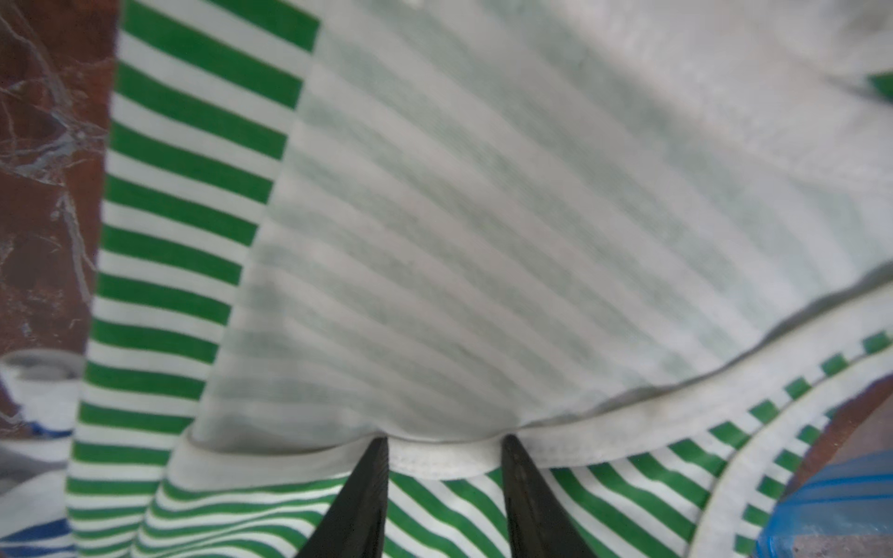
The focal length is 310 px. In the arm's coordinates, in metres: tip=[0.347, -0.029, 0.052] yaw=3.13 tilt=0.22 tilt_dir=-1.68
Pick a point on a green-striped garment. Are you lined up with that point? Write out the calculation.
Green-striped garment: pixel (442, 239)
Going straight down, the gripper lands at: (444, 442)
Error right in the picture: about -0.001 m
Error up in the picture: about 0.061 m
Picture right, in the arm's axes = (cos(yaw), sin(yaw)) = (cos(3.13), sin(3.13)) = (-1.000, 0.012)
Picture up, in the arm's axes = (-sin(yaw), cos(yaw)) = (-0.012, -1.000)
Move = error right * picture right + error up * picture up = -0.001 * (-1.000, 0.012) + 0.061 * (-0.012, -1.000) = (0.000, -0.061) m
Target = tip + move = (0.347, -0.029) + (0.000, -0.061) = (0.347, -0.090) m
Length of the move = sqrt(0.000^2 + (-0.061)^2) = 0.061 m
Lined up (within 0.02 m)? 0.061 >= 0.02, so no
